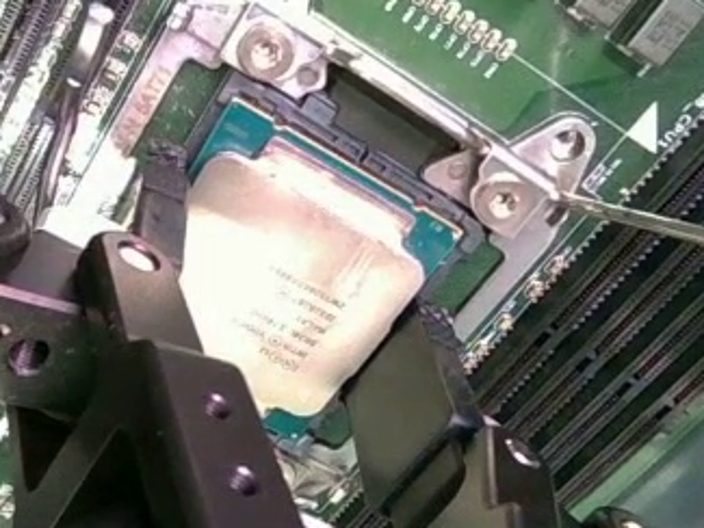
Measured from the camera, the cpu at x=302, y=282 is fifteen centimetres away.
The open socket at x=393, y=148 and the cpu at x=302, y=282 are three centimetres apart.
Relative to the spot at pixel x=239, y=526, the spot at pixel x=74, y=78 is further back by seven centimetres.
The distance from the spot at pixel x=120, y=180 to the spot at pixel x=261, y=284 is three centimetres.
